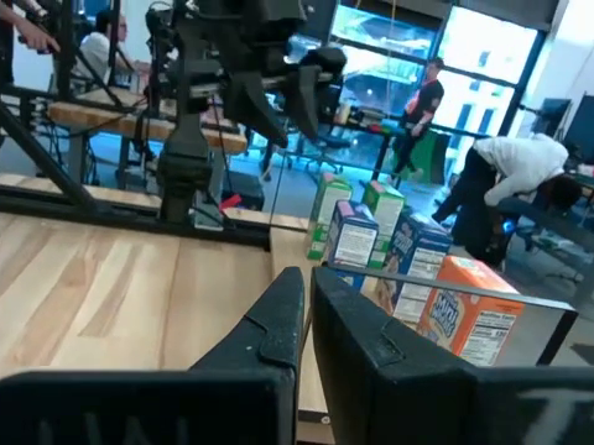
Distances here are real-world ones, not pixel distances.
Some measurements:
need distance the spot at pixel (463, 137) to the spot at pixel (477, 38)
3.5ft
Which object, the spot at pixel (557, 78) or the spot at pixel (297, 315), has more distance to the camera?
The spot at pixel (557, 78)
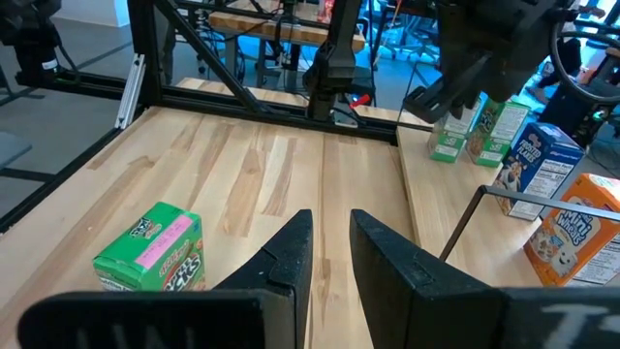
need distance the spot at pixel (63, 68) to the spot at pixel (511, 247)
3.0ft
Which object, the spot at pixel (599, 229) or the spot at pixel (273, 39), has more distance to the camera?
The spot at pixel (273, 39)
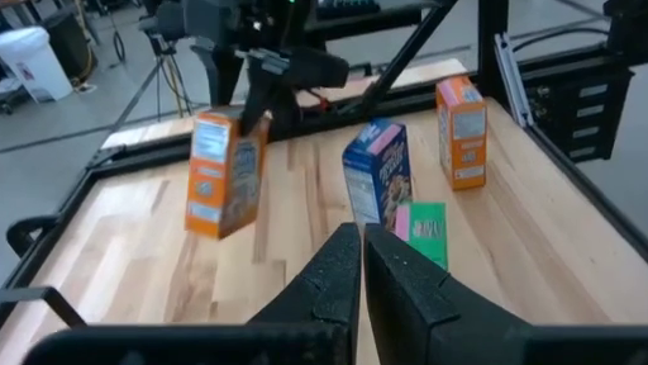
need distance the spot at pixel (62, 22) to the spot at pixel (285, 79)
15.0ft
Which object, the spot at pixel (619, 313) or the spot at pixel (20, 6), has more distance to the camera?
The spot at pixel (20, 6)
